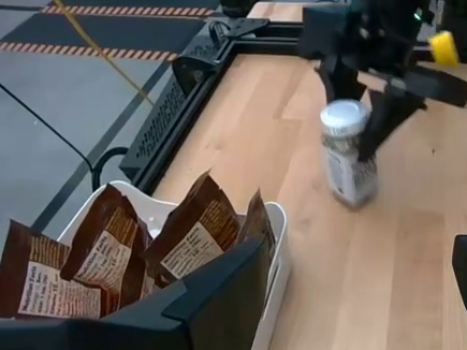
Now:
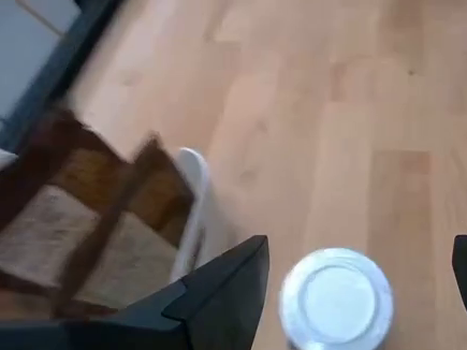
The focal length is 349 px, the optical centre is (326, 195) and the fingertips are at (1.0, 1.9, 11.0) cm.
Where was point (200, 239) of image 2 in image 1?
[274, 275]
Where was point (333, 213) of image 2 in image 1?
[367, 258]
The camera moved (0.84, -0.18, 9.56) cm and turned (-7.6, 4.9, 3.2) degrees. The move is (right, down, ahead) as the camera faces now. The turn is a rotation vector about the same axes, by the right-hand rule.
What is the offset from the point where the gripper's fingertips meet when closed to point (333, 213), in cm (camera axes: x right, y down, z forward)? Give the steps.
Match in image 1: (367, 258)
Lens distortion: small
Without the rotation = (367, 258) rotated by (7.6, -4.9, -3.2) degrees = (339, 209)
Shift in x = 339 - 333 = 6 px, too small to triangulate
Depth ≈ 26.9 cm
Right of the camera = (x - centre x) * depth / focal length = (333 - 326) * 26.9 / 349 = 0.5 cm
Down from the camera = (y - centre y) * depth / focal length = (213 - 195) * 26.9 / 349 = 1.4 cm
Offset = (right, down, depth) - fingertips = (0.5, 1.4, 26.9) - (1.0, 1.9, 11.0) = (-0.5, -0.5, 15.9) cm
Between the fingers? no
